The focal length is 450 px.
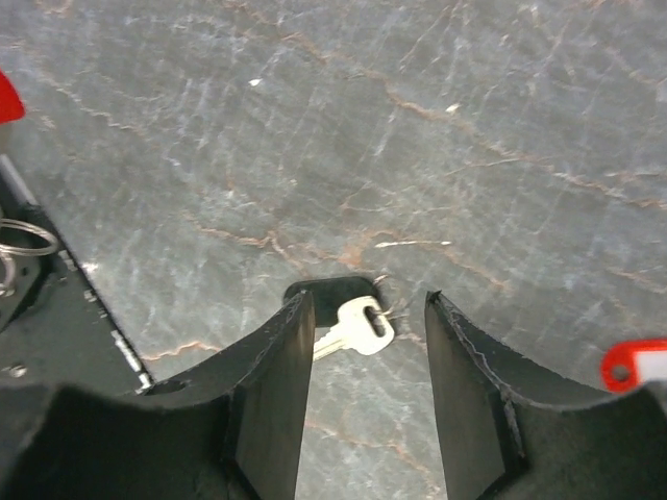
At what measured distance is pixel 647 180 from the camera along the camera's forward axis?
150mm

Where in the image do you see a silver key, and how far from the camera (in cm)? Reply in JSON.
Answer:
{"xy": [356, 326], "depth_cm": 19.7}

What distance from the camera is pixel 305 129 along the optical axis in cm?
21.8

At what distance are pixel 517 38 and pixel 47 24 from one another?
1.011 ft

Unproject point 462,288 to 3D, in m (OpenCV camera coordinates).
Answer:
(0.053, 0.015, 0.180)

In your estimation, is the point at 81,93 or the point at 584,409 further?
the point at 81,93

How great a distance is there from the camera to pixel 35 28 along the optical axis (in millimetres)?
324

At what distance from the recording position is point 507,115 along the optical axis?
0.174 metres

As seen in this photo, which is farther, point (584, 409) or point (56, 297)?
point (56, 297)

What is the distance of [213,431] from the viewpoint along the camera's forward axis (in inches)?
2.10

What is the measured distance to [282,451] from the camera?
0.091 m

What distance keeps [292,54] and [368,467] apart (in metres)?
0.197

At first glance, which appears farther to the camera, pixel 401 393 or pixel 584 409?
pixel 401 393

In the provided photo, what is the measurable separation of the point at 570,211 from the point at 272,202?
0.135m

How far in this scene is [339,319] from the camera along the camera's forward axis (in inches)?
7.94

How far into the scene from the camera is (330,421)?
0.207m

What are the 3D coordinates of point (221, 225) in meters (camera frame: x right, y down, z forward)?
(-0.058, -0.013, 0.241)
